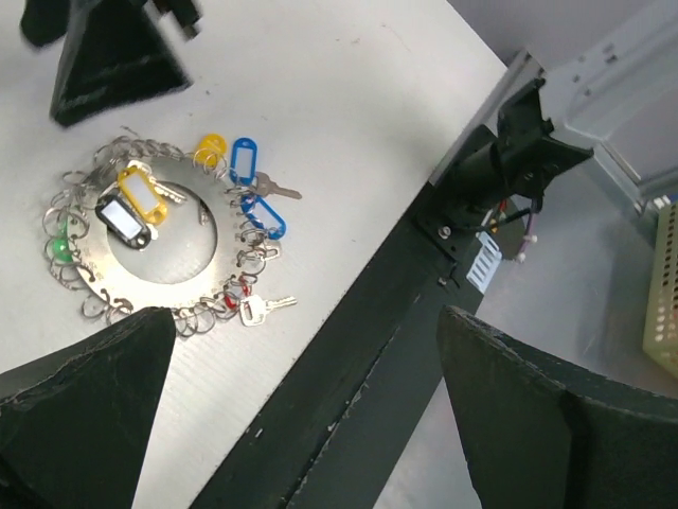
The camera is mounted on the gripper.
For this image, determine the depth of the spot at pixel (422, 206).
approximately 50 centimetres
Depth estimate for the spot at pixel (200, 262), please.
approximately 37 centimetres
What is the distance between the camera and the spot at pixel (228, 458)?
approximately 34 centimetres
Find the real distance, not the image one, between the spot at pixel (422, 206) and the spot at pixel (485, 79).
approximately 24 centimetres
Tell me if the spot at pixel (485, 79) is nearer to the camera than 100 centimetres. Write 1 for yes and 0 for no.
1
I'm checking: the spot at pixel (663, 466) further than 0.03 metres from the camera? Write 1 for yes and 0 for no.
1
